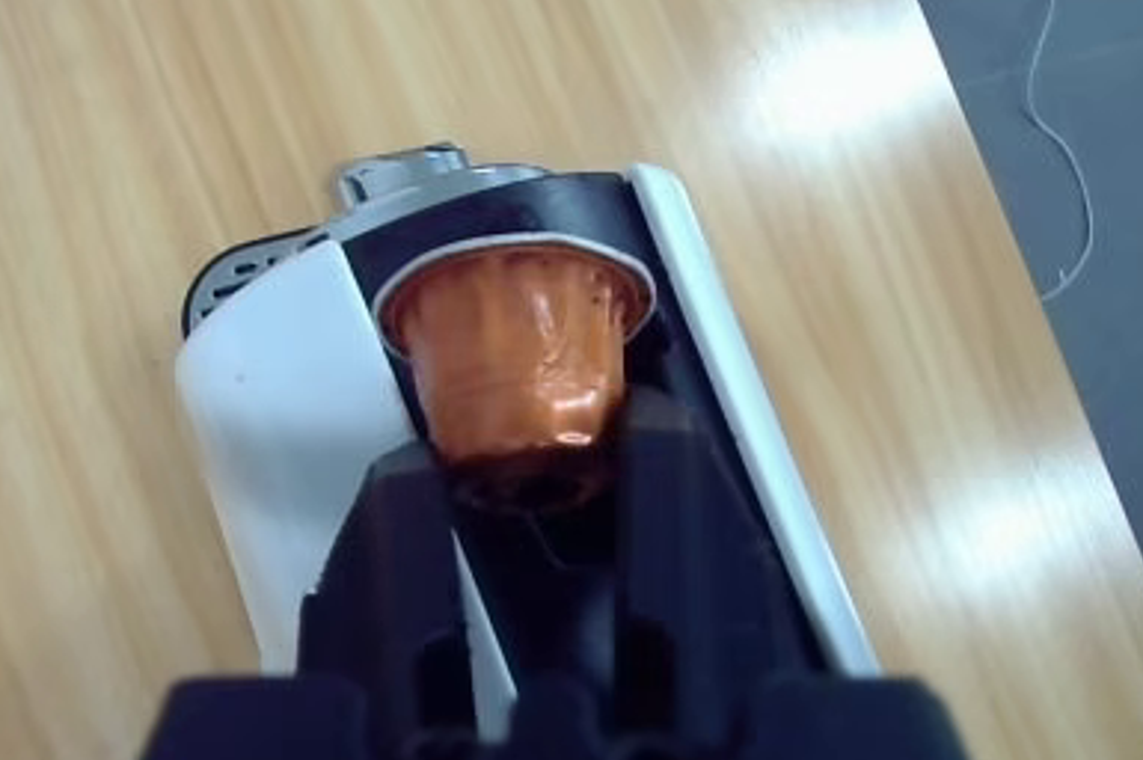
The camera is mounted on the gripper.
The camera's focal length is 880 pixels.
Can you tell whether the orange metallic coffee capsule at pixel [515, 328] is broader than 7 cm?
Answer: no
